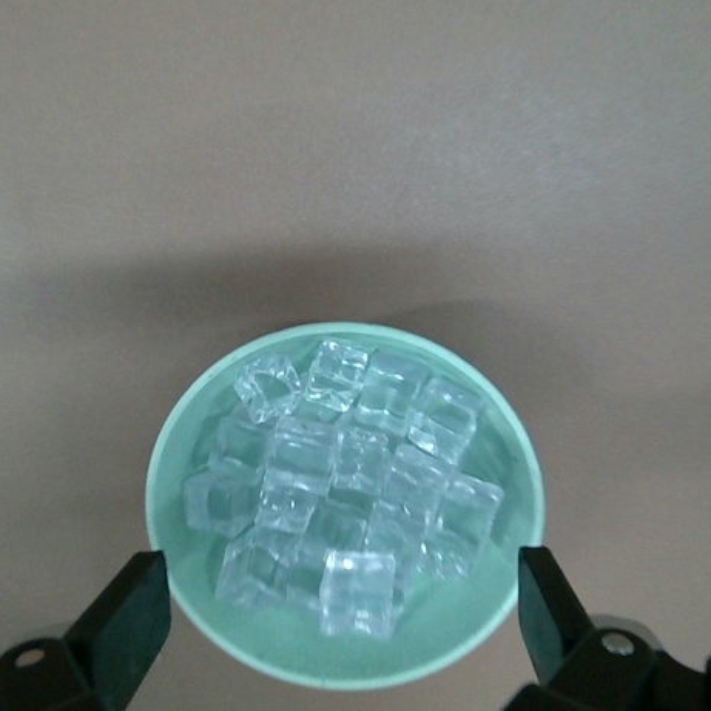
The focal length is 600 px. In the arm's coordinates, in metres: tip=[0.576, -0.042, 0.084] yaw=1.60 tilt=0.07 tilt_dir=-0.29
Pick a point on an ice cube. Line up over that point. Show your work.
Ice cube: pixel (267, 386)
Spot straight below the gripper: (356, 473)
Gap right in the picture ~ -0.031 m
Gap up in the picture ~ 0.035 m
Picture right, in the arm's axes = (cos(yaw), sin(yaw)) = (cos(1.60), sin(1.60)) = (-0.029, 1.000)
Picture up, in the arm's axes = (-sin(yaw), cos(yaw)) = (-1.000, -0.029)
Move = gap right * picture right + gap up * picture up = -0.031 * (-0.029, 1.000) + 0.035 * (-1.000, -0.029) = (-0.034, -0.032) m
New position = tip + move = (0.576, -0.042) + (-0.034, -0.032) = (0.542, -0.074) m
Length of the move = sqrt((-0.034)**2 + (-0.032)**2) = 0.047 m
Lined up to begin with (within 0.02 m)? 0.047 >= 0.02, so no
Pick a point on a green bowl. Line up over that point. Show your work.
Green bowl: pixel (449, 617)
Spot straight below the gripper: (356, 473)
Gap right in the picture ~ 0.034 m
Gap up in the picture ~ -0.052 m
Picture right, in the arm's axes = (cos(yaw), sin(yaw)) = (cos(1.60), sin(1.60)) = (-0.029, 1.000)
Picture up, in the arm's axes = (-sin(yaw), cos(yaw)) = (-1.000, -0.029)
Move = gap right * picture right + gap up * picture up = 0.034 * (-0.029, 1.000) + (-0.052) * (-1.000, -0.029) = (0.051, 0.036) m
New position = tip + move = (0.576, -0.042) + (0.051, 0.036) = (0.627, -0.006) m
Length of the move = sqrt(0.051**2 + 0.036**2) = 0.062 m
Lined up to begin with (within 0.02 m)? 0.062 >= 0.02, so no
